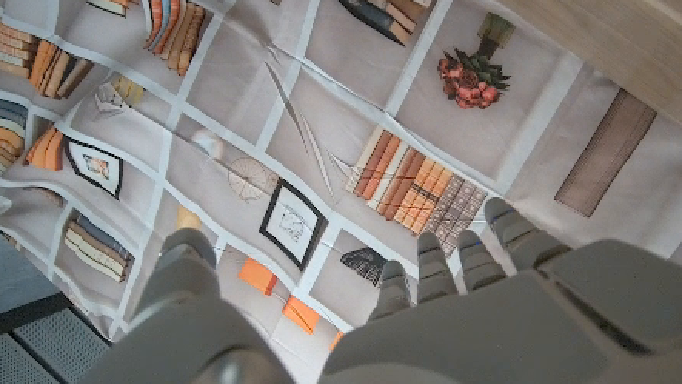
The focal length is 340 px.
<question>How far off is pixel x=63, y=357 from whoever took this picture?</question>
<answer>The photo places pixel x=63, y=357 at a depth of 136.0cm.</answer>
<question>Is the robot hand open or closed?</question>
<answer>It looks open.</answer>
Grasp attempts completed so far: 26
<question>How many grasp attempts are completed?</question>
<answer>26 grasp attempts have been completed so far.</answer>
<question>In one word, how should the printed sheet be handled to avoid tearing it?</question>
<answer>Gently</answer>
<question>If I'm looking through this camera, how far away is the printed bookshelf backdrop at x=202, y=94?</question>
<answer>Seen from the camera, the printed bookshelf backdrop at x=202, y=94 lies at a depth of 60.1cm.</answer>
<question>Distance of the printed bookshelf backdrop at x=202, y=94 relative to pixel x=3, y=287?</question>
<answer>A string stretched from pixel x=3, y=287 to the printed bookshelf backdrop at x=202, y=94 would measure 130.7cm.</answer>
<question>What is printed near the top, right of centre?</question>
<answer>It is a picture of a bunch of reddish flowers with green leaves.</answer>
